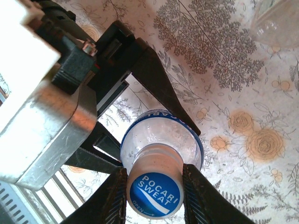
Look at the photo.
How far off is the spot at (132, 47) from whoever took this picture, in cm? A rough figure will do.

12 cm from the camera.

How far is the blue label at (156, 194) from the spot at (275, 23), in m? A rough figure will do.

Approximately 0.25 m.

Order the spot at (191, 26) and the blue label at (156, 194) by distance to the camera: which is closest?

The blue label at (156, 194), it seems.

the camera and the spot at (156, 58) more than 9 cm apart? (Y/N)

Y

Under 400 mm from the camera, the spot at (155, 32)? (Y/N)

Y

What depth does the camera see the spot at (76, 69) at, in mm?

The camera is 81 mm from the spot at (76, 69).

